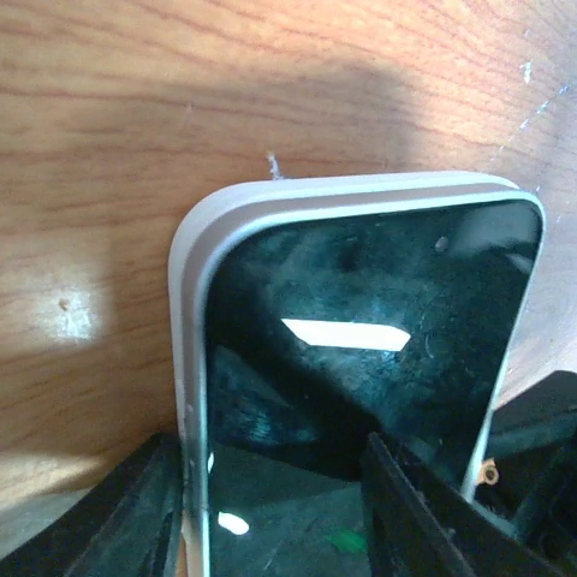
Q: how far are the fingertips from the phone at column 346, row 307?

0.037m

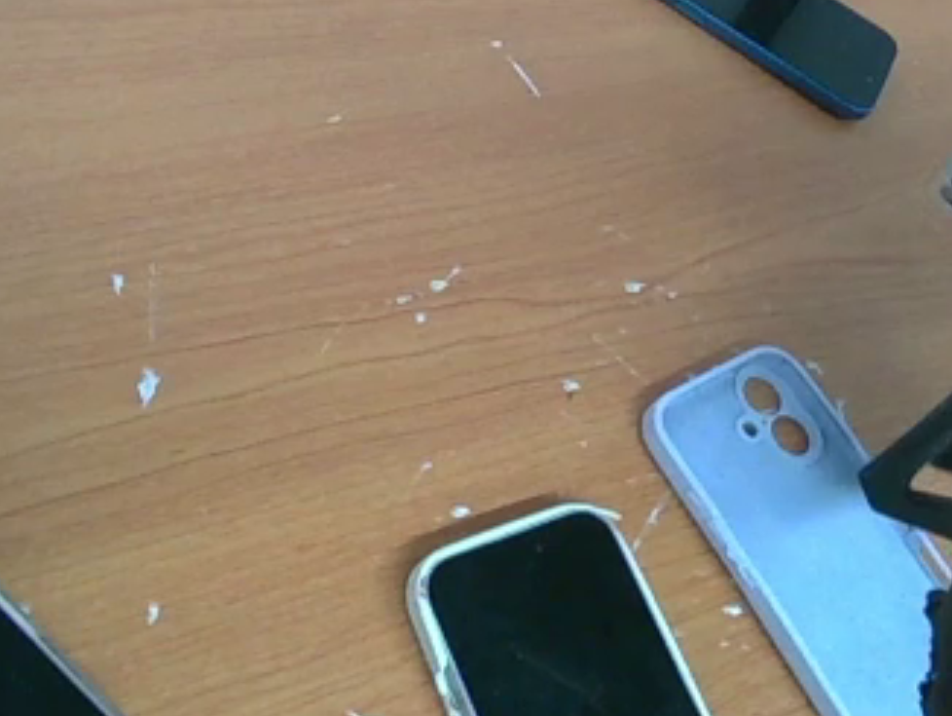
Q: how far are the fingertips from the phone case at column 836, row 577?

0.354m

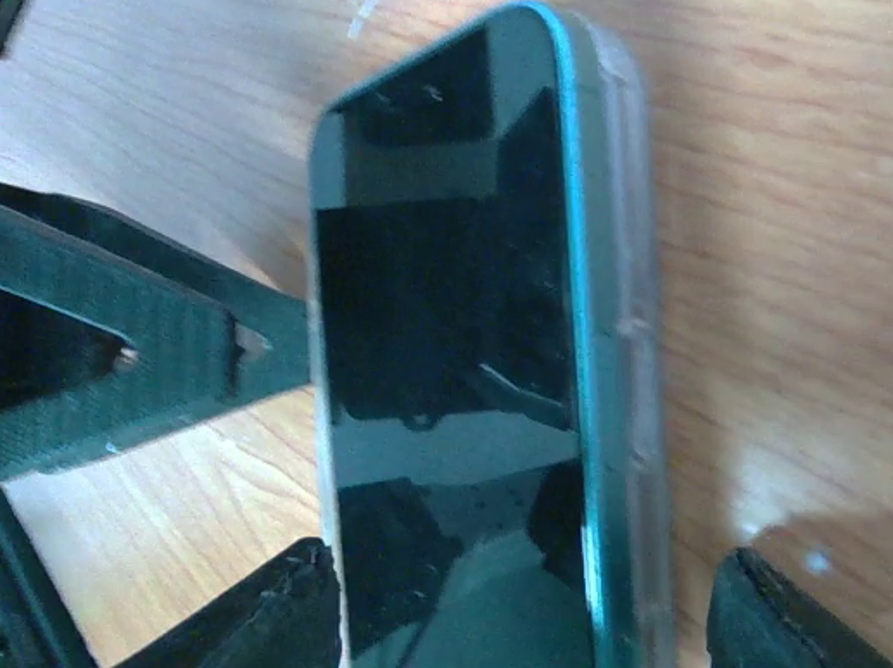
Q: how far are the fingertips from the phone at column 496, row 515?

0.009m

